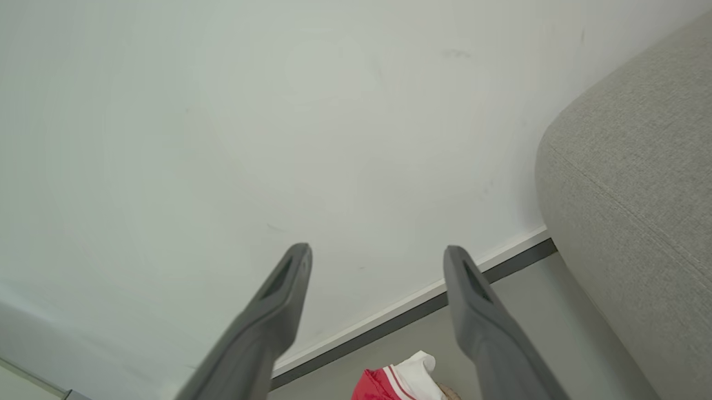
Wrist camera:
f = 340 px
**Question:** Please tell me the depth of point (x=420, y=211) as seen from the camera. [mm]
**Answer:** 615 millimeters

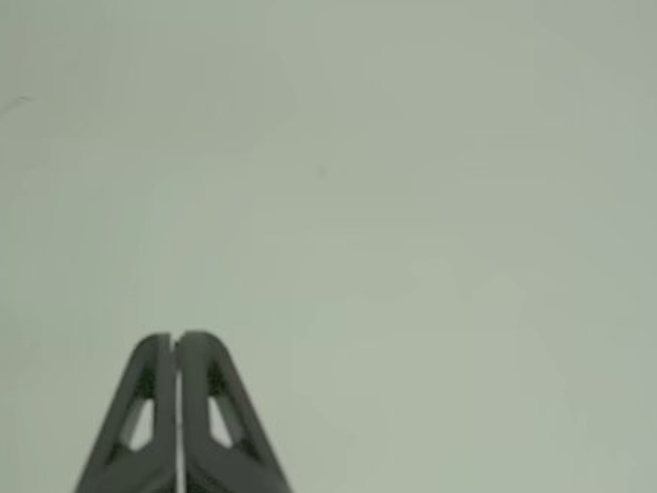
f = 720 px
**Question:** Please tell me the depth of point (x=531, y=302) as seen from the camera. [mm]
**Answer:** 679 millimeters

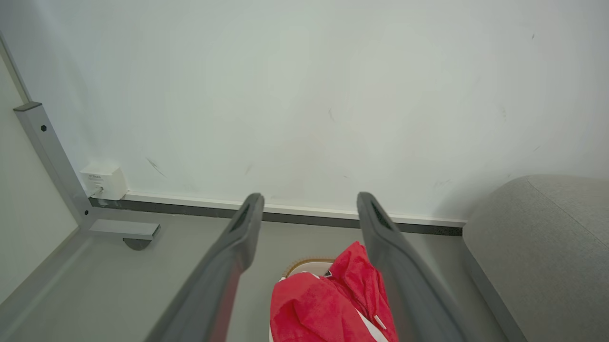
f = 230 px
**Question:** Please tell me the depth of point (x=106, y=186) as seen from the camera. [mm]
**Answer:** 632 millimeters

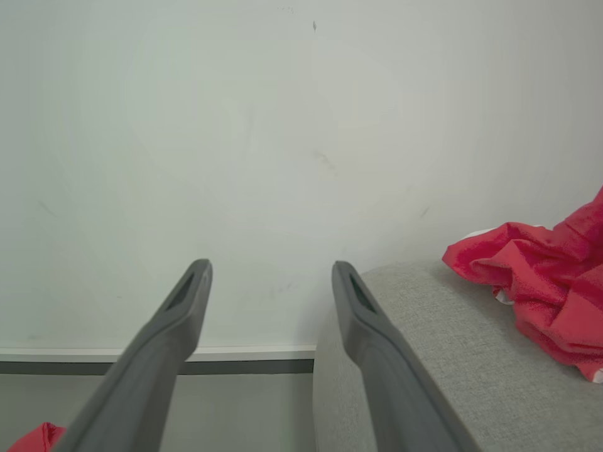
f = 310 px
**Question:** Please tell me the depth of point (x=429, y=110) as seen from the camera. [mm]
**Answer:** 432 millimeters

